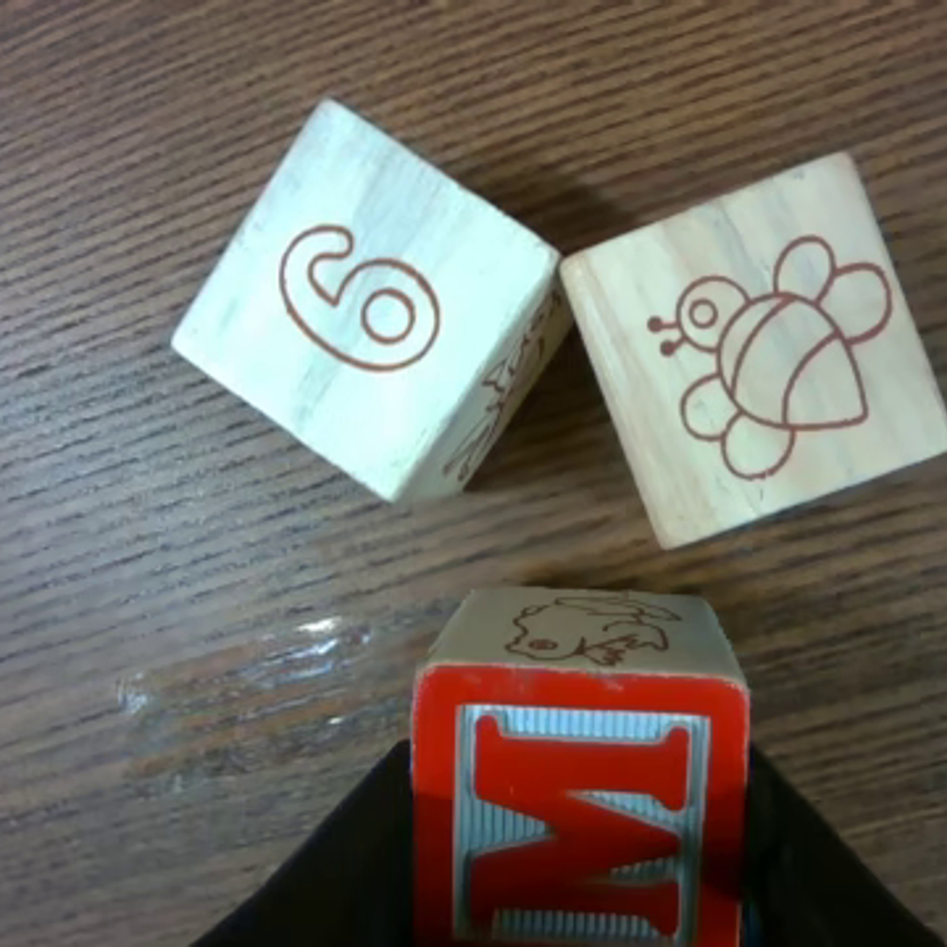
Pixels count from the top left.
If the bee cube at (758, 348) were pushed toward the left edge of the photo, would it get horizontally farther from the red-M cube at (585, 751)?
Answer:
no
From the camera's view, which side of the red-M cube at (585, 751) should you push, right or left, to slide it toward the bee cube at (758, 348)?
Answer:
left
